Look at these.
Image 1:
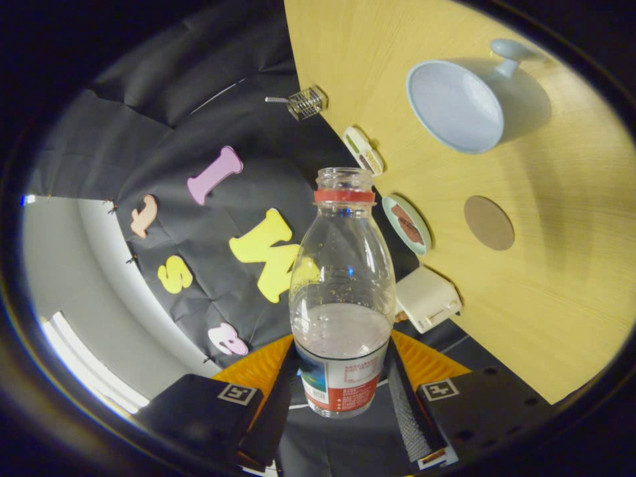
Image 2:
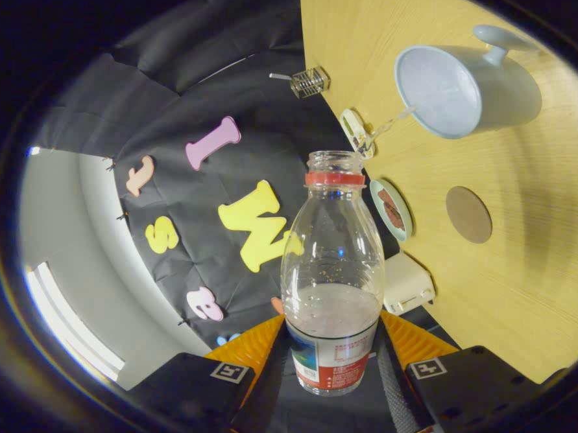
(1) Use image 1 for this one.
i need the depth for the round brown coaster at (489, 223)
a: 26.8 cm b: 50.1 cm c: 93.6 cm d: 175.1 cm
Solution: a
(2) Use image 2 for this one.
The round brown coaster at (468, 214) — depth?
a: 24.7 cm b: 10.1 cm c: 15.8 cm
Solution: a
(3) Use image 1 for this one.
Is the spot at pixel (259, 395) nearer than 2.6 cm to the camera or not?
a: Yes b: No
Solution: b
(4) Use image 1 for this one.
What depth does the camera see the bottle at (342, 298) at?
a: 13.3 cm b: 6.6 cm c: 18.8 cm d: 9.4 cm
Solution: d
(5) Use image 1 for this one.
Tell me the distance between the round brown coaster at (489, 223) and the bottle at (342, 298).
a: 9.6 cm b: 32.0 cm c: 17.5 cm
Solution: b
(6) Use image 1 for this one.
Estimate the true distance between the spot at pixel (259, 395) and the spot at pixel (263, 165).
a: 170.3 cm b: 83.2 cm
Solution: b
